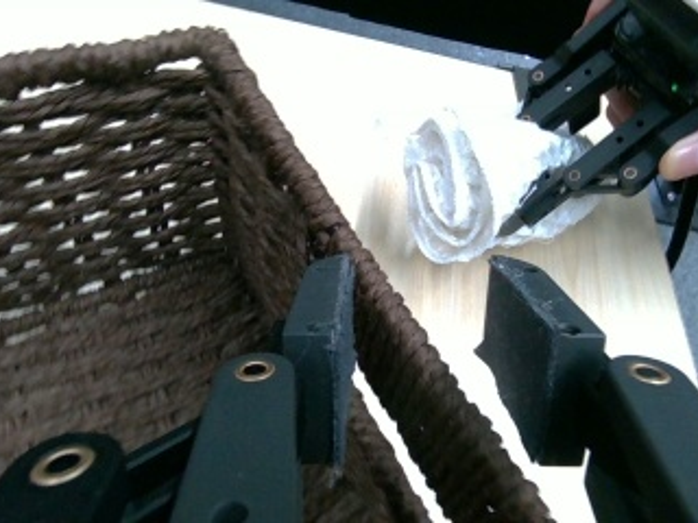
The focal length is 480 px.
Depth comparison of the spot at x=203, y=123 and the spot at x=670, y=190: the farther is the spot at x=670, y=190.
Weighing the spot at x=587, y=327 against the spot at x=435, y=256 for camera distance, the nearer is the spot at x=587, y=327.
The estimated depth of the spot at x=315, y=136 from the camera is 12 inches.
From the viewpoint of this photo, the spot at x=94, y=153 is 7 inches away.
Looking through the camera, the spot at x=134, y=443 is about 8 inches away.
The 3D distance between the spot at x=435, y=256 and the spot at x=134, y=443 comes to 6 inches.
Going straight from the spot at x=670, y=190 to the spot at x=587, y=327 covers 62 inches.
